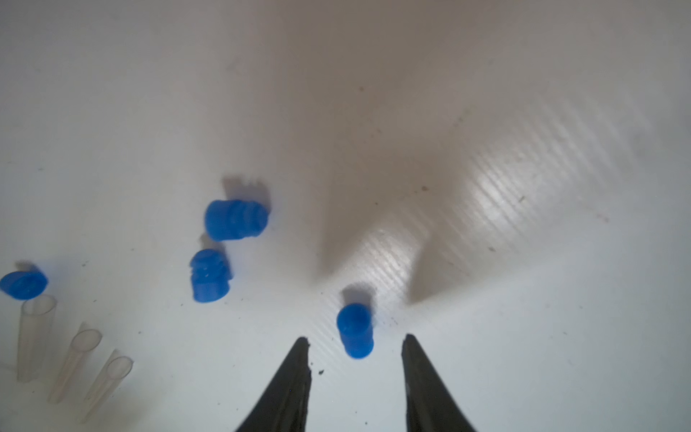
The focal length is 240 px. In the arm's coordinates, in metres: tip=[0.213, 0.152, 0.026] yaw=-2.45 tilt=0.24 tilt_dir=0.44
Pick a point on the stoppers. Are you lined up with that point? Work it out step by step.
Stoppers: pixel (235, 220)
Spot straight below the gripper: (363, 307)
Error right in the image: about -0.049 m
Error up in the image: about 0.042 m
Image right, in the arm's axes = (cos(yaw), sin(yaw)) = (cos(-2.45), sin(-2.45)) = (-0.770, -0.638)
Image up, in the arm's axes = (-sin(yaw), cos(yaw)) = (0.638, -0.770)
Move = error right * image right + error up * image up = -0.049 * (-0.770, -0.638) + 0.042 * (0.638, -0.770) = (0.065, -0.001) m
Target = tip + move = (0.213, 0.152) + (0.065, -0.001) = (0.278, 0.151) m
Distance to move = sqrt(0.065^2 + (-0.001)^2) = 0.065 m
Lined up (within 0.02 m)? 0.065 >= 0.02, so no
